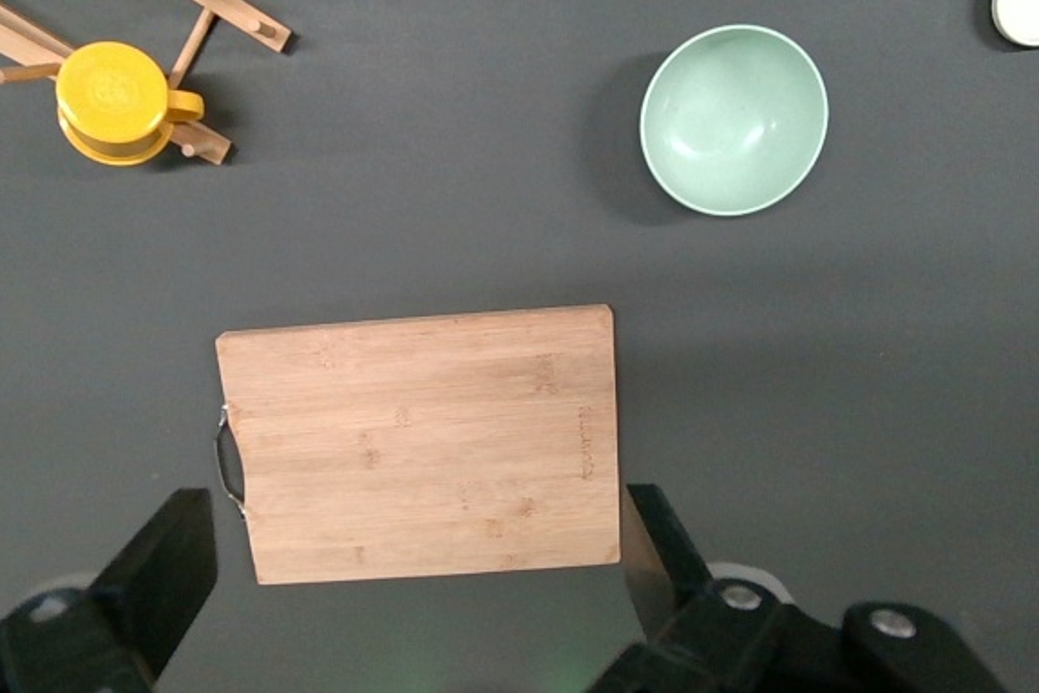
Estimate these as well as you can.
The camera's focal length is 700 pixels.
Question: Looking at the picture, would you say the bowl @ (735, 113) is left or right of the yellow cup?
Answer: right

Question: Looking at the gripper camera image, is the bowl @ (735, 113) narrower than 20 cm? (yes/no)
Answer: yes

